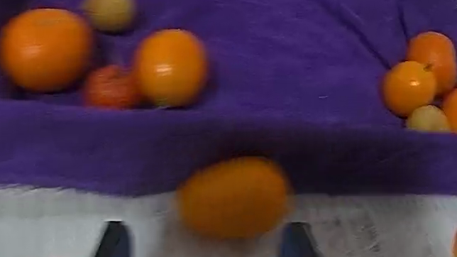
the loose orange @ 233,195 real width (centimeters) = 3.0
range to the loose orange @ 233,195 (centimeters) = 15.3
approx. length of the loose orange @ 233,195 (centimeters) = 4.3
